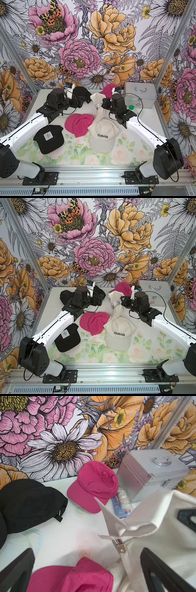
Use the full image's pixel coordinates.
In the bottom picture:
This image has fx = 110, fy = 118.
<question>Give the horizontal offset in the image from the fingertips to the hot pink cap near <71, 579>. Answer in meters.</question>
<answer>left: 0.041 meters</answer>
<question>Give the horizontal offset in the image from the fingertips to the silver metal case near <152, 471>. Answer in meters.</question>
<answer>right: 0.239 meters</answer>
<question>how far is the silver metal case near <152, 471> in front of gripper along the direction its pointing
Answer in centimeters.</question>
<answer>33.8 centimeters</answer>
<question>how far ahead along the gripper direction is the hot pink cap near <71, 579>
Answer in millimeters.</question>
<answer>83 millimeters</answer>
